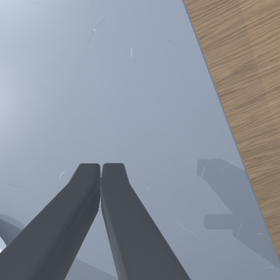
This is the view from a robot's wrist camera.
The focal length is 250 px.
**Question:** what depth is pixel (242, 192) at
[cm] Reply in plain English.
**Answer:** Pixel (242, 192) is at a depth of 29.2 centimeters.

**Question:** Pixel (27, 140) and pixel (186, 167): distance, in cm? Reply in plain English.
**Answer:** A straight line from pixel (27, 140) to pixel (186, 167) would be 16.8 centimeters long.

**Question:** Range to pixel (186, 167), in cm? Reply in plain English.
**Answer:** Pixel (186, 167) appears at a camera distance of 27.3 centimeters.

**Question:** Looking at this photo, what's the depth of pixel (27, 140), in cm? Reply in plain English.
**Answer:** In camera coordinates, pixel (27, 140) has a depth of 24.5 centimeters.

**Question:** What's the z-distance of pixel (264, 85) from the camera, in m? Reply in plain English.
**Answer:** From the lens, pixel (264, 85) is about 0.886 meters away.

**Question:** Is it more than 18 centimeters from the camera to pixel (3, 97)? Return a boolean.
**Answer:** True

